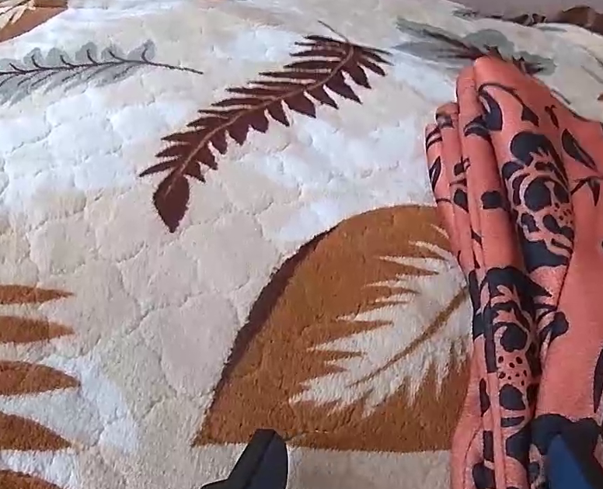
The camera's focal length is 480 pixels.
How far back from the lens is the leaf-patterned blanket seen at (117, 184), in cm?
The leaf-patterned blanket seen at (117, 184) is at a depth of 19.5 cm.
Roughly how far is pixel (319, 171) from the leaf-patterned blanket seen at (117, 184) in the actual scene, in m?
Measured point to point, pixel (319, 171) and the leaf-patterned blanket seen at (117, 184) are 0.091 m apart.
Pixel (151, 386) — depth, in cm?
Measured from the camera, pixel (151, 386) is 13.7 cm away.
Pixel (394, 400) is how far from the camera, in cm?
In this image, the depth of pixel (394, 400) is roughly 14.5 cm.
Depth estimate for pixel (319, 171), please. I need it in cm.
Pixel (319, 171) has a depth from the camera of 21.8 cm.
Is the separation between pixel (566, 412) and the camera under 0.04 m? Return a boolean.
False
